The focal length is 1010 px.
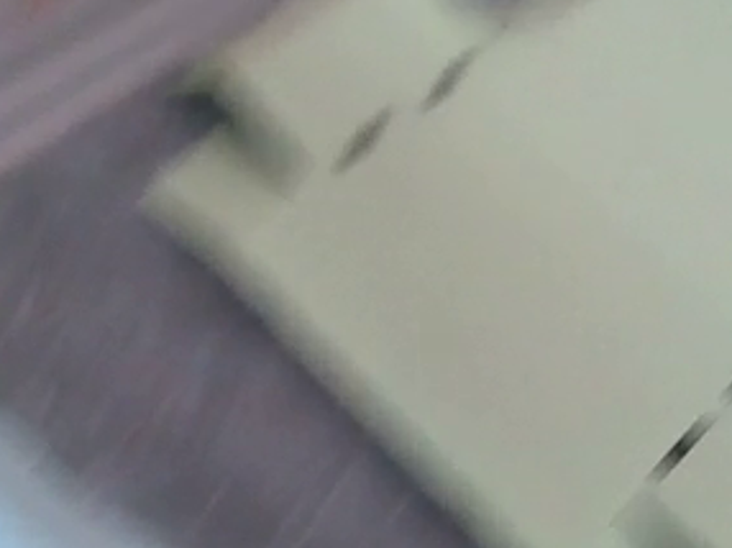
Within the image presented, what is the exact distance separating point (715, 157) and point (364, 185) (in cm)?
13.5

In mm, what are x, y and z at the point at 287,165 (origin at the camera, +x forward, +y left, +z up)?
(351, 27, 36)

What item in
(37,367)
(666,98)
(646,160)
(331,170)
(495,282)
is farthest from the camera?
(666,98)

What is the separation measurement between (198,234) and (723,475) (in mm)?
183

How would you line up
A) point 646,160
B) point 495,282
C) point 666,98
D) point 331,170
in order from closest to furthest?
point 495,282, point 331,170, point 646,160, point 666,98

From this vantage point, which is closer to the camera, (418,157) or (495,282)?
(495,282)

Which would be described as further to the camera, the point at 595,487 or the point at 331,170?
the point at 331,170

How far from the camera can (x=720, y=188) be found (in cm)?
37.8

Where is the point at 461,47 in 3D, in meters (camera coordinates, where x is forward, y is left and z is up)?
(0.390, -0.034, 0.082)

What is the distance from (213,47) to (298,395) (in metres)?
0.143

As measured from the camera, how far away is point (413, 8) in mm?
390

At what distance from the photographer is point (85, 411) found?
293 millimetres

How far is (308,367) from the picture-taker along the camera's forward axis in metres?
0.324

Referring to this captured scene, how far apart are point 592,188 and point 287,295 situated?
0.114 metres

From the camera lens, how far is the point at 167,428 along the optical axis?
29.7 cm

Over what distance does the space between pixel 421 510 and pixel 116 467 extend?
0.309 ft

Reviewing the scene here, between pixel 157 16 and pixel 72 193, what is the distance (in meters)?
0.088

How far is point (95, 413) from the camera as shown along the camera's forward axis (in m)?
0.294

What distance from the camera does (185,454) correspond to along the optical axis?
29.5cm

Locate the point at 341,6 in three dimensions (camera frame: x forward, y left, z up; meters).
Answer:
(0.379, 0.010, 0.095)

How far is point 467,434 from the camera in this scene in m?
0.299

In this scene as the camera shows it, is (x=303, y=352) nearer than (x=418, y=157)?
Yes

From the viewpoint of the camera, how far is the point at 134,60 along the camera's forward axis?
1.211 feet
